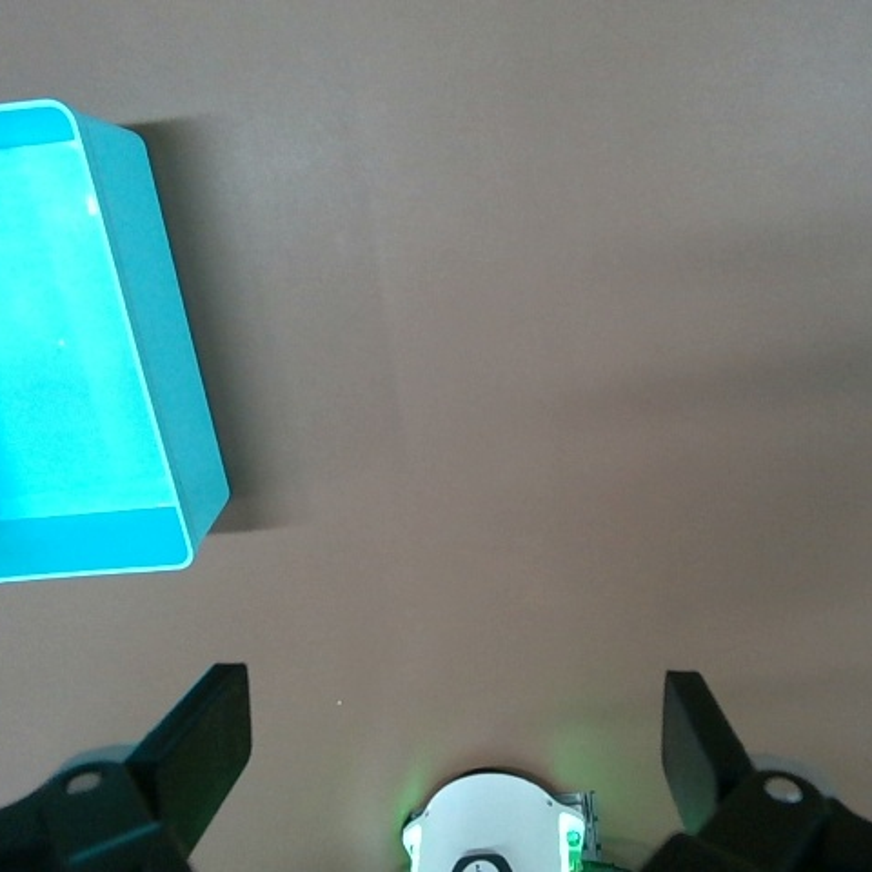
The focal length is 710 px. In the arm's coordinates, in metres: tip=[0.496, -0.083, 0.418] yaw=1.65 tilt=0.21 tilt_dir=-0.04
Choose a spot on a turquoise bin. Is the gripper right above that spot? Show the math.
Turquoise bin: at (168, 416)
Going straight down, the gripper lands at: (500, 367)
Gap right in the image: about -0.240 m
Gap up in the image: about -0.019 m
Image right, in the arm's axes = (cos(yaw), sin(yaw)) = (cos(1.65), sin(1.65)) = (-0.079, 0.997)
Image up, in the arm's axes = (-sin(yaw), cos(yaw)) = (-0.997, -0.079)
Move = gap right * image right + gap up * image up = -0.240 * (-0.079, 0.997) + (-0.019) * (-0.997, -0.079) = (0.038, -0.238) m
Goal = tip + move = (0.496, -0.083) + (0.038, -0.238) = (0.534, -0.321) m
Length of the move = sqrt(0.038^2 + (-0.238)^2) = 0.241 m
Lined up (within 0.02 m)? 0.241 >= 0.02, so no
